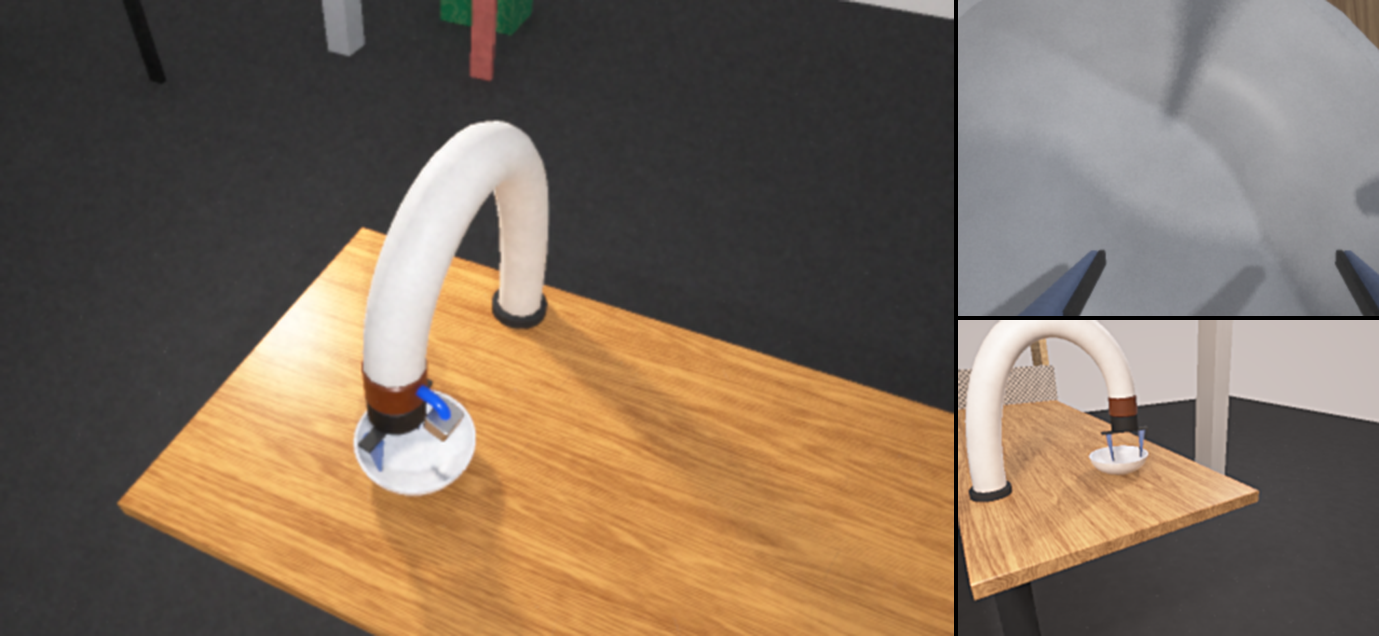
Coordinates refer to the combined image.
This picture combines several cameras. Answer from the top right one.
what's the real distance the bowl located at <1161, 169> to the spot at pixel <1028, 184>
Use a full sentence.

The distance separating the bowl located at <1161, 169> and the spot at pixel <1028, 184> is roughly 4.8 centimeters.

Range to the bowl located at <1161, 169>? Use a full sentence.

The camera sees the bowl located at <1161, 169> at a depth of 14.3 centimeters.

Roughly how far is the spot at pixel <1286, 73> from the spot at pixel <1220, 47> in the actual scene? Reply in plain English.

Straight-line distance, the spot at pixel <1286, 73> to the spot at pixel <1220, 47>: 2.3 centimeters.

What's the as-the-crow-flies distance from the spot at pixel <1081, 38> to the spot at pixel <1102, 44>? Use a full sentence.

The spot at pixel <1081, 38> and the spot at pixel <1102, 44> are 0.7 centimeters apart.

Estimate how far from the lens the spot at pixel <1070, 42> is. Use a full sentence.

From the viewpoint of this photo, the spot at pixel <1070, 42> is 11.8 centimeters away.

